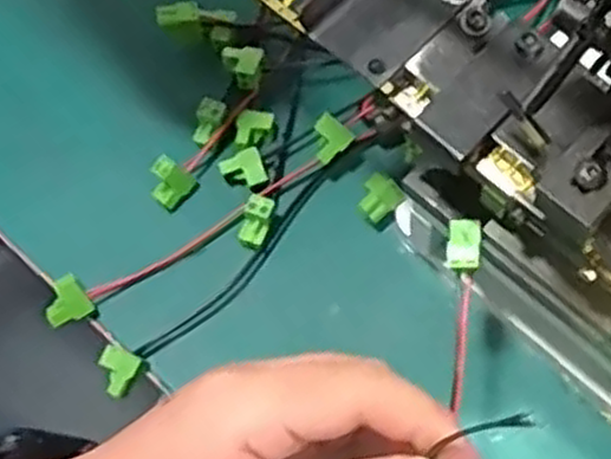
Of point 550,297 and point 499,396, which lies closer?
point 550,297

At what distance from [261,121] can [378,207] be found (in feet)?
0.217

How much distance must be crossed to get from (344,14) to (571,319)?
12.4 cm

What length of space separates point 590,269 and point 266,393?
0.105 m

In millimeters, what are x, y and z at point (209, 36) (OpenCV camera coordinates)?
(-42, -87, 412)

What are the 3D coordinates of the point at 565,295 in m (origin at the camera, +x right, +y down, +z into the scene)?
(0.087, 0.022, 0.284)

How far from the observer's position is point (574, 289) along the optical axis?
0.282 meters

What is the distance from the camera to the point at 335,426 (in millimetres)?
265

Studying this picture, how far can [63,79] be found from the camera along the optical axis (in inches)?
22.25

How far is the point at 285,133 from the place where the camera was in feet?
1.302

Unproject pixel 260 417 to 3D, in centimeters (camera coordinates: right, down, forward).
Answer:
(-1.3, 5.6, 26.0)

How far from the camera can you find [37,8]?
1.734 feet

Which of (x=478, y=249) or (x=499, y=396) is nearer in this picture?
(x=478, y=249)

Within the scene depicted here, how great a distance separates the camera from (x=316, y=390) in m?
0.262

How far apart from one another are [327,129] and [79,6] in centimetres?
23.2

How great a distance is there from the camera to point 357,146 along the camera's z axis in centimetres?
38.7

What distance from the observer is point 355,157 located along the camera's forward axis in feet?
1.277

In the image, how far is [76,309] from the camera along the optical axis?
36.9cm

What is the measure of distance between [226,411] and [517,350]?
14.6 centimetres

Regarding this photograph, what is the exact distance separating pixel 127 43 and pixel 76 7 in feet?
0.125
